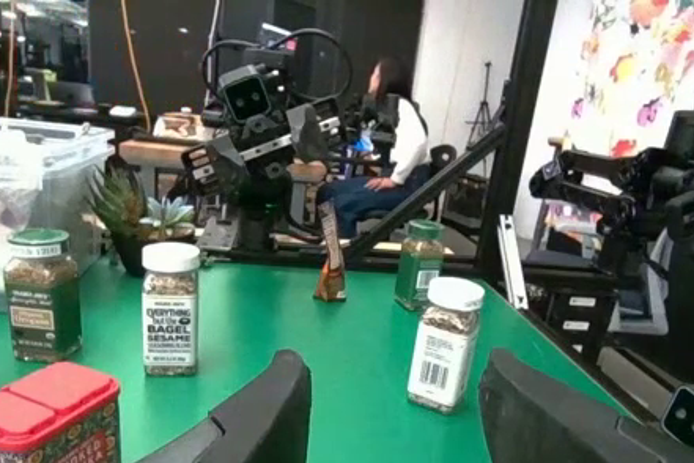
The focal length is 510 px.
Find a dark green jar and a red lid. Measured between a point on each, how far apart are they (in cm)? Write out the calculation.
Dark green jar: pixel (424, 251), depth ≈ 64.6 cm
Red lid: pixel (18, 416), depth ≈ 24.5 cm
Gap across the image ≈ 28.0 cm
Depth gap = 64.6 - 24.5 = 40.1 cm
Total distance = √(gap across the image² + depth gap²) = √(28.0² + 40.1²) = 48.9 cm
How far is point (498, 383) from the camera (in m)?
0.093
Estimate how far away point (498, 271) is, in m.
0.856
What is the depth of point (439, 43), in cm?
373.8
